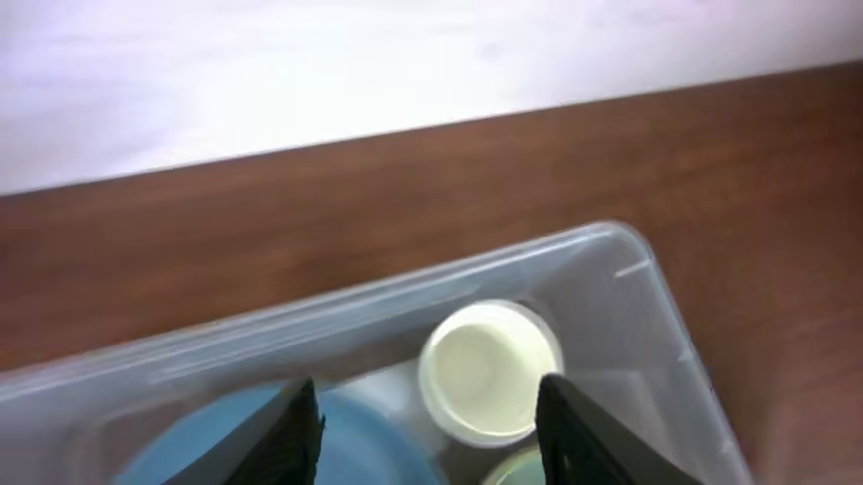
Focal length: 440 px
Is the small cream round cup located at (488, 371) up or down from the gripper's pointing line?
down
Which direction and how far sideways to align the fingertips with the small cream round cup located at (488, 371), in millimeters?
32 mm to the right
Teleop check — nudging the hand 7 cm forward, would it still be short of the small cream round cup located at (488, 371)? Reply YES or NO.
YES
